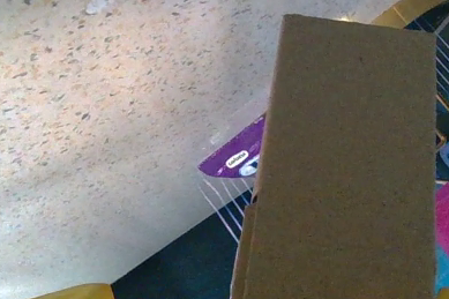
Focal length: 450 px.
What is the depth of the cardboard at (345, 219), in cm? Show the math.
True size ≈ 4.1 cm
Endpoints: (247, 218), (433, 221)
Apparent size = sqrt((433 - 247)^2 + (221 - 218)^2) = 186 px
Distance = focal length * true size / apparent size = 450 * 4.1 / 186 = 9.9 cm
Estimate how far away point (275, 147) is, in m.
0.102
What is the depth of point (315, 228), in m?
0.098
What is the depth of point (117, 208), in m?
0.375
